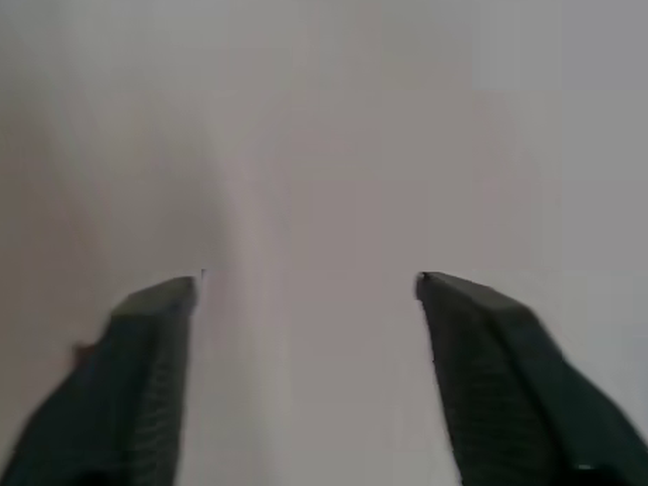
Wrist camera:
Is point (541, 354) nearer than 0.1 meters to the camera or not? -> yep
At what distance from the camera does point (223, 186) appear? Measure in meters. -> Roughly 0.19 meters.
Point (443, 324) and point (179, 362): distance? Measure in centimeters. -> Around 4 centimeters.
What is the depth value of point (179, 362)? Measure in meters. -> 0.08 meters.
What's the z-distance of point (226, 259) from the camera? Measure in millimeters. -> 175 millimeters, roughly.
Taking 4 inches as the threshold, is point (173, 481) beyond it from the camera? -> nope
